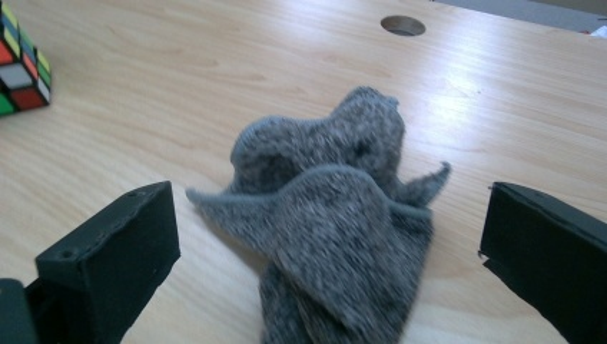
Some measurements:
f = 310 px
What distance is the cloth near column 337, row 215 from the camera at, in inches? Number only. 4.9
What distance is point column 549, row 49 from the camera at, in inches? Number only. 12.6
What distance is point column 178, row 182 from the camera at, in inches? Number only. 7.7
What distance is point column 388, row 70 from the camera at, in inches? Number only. 11.2
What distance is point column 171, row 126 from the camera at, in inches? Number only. 9.0
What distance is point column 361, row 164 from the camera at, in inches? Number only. 5.9
